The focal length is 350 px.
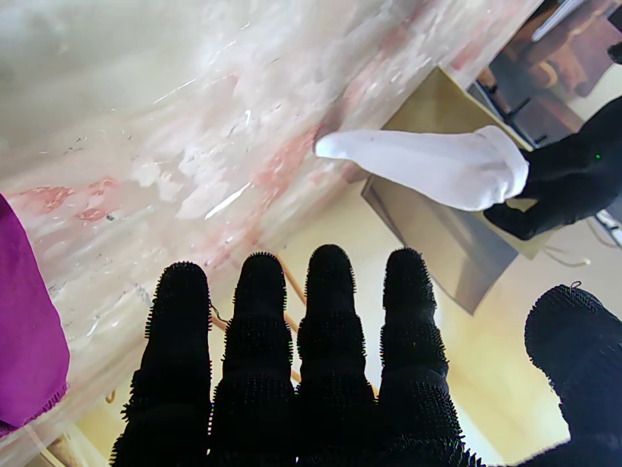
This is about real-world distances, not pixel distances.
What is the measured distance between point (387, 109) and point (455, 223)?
1.577ft

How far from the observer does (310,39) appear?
18.8 cm

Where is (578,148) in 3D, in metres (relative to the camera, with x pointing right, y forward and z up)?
(0.190, 0.237, 0.060)

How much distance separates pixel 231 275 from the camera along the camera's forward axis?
521 millimetres

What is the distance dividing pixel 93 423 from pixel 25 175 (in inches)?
21.12

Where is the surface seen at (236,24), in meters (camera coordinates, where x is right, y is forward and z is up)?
(-0.029, 0.142, 0.082)

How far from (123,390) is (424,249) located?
2.033ft

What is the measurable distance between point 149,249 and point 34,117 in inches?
5.57

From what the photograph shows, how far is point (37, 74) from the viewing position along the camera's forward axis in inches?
4.07

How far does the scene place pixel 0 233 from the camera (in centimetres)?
12.0

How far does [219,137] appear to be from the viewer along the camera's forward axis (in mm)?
198

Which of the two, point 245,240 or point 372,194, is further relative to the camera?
point 372,194

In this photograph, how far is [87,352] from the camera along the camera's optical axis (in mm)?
310

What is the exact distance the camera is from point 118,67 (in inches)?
4.73

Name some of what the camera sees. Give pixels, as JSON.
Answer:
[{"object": "white sock", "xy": [426, 165]}]

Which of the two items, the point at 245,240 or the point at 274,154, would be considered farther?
the point at 245,240

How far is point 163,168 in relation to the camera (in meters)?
0.183

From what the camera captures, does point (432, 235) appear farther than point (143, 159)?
Yes
